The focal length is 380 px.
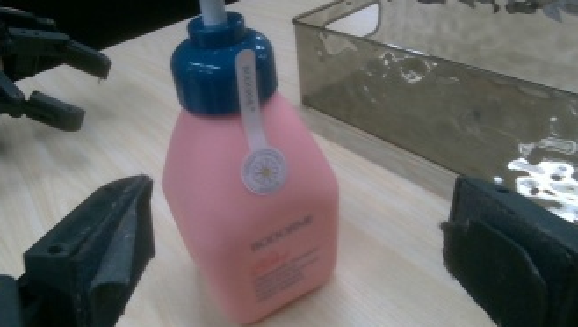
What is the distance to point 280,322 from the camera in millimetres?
192

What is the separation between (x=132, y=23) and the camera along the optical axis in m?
0.978

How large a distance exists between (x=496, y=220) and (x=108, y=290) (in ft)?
0.264

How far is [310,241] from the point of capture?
17.2cm

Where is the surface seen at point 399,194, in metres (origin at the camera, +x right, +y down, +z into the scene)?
(0.072, 0.020, 0.257)

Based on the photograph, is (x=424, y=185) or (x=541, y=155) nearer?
(x=541, y=155)

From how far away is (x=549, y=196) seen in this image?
225 millimetres

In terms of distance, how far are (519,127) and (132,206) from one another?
0.685 feet

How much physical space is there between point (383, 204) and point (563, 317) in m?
0.182

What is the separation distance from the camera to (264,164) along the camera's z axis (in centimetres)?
14.1

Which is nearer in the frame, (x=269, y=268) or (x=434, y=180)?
(x=269, y=268)

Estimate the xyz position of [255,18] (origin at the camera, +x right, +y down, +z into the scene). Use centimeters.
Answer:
(-5.0, -21.2, 55.9)

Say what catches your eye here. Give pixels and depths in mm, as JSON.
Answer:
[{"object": "bottle", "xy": [252, 199], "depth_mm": 143}]

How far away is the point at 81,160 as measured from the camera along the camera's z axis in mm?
315

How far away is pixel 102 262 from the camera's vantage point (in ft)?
0.228

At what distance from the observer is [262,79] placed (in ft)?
0.438

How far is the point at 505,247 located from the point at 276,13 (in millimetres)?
548

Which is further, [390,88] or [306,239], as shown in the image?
[390,88]
